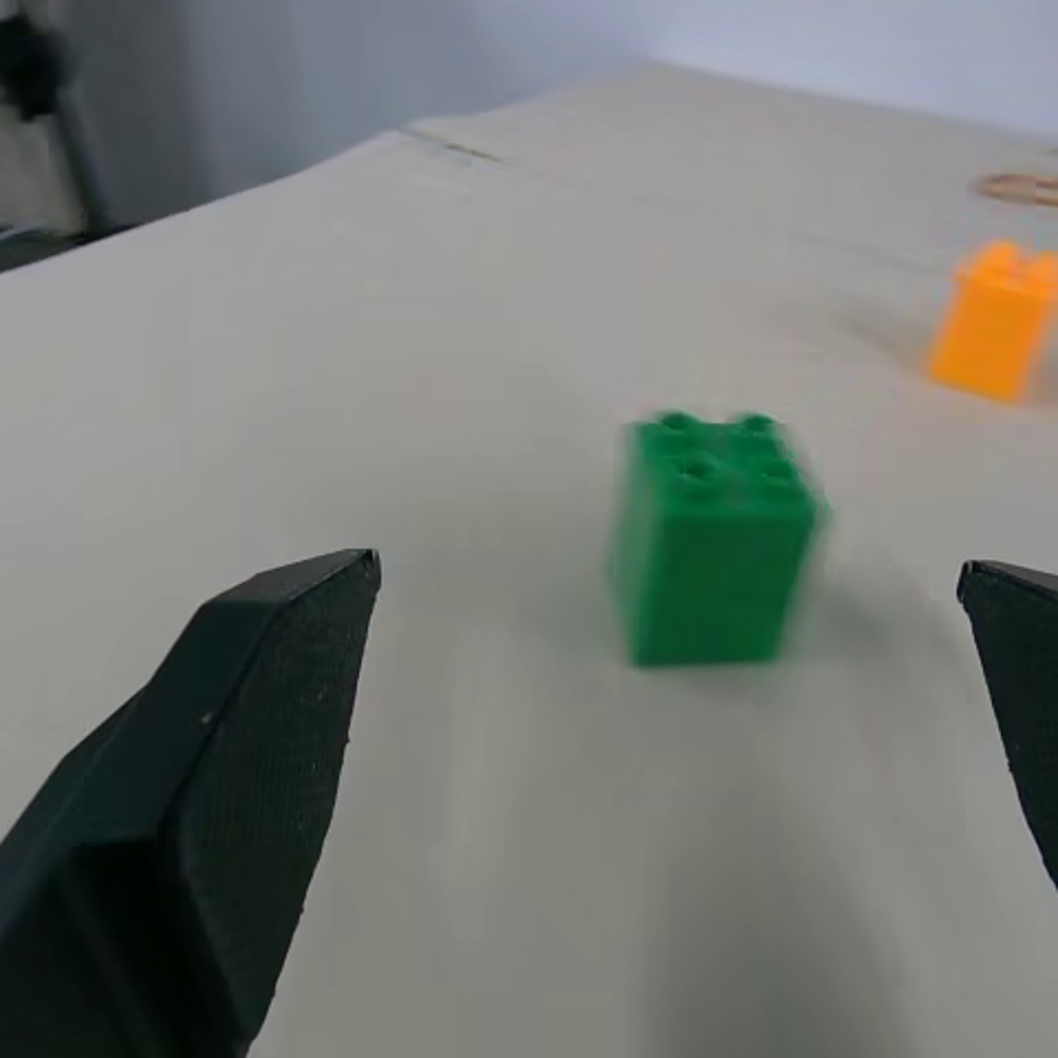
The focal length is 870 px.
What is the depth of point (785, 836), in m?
0.129
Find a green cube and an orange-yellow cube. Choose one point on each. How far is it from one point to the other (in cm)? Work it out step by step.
Green cube: at (713, 538), depth ≈ 14.8 cm
Orange-yellow cube: at (999, 318), depth ≈ 25.8 cm
Gap across the image ≈ 11.8 cm
Depth gap = 25.8 − 14.8 = 11.0 cm
Straight-line distance = √(gap across the image² + depth gap²) = √(11.8² + 11.0²) = 16.1 cm
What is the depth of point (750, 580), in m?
0.154
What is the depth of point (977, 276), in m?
0.258
